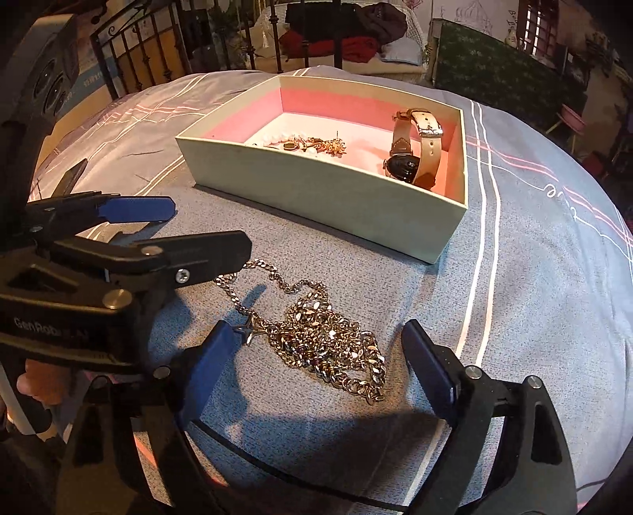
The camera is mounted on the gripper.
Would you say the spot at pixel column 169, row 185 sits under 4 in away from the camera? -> No
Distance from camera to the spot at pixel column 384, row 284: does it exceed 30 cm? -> No
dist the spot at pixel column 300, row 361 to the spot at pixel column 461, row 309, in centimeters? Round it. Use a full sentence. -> The spot at pixel column 300, row 361 and the spot at pixel column 461, row 309 sit about 9 cm from each other.
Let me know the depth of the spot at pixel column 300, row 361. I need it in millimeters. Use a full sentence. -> The camera is separated from the spot at pixel column 300, row 361 by 107 mm.
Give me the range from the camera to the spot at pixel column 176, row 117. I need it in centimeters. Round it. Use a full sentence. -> Seen from the camera, the spot at pixel column 176, row 117 lies at a depth of 33 cm.
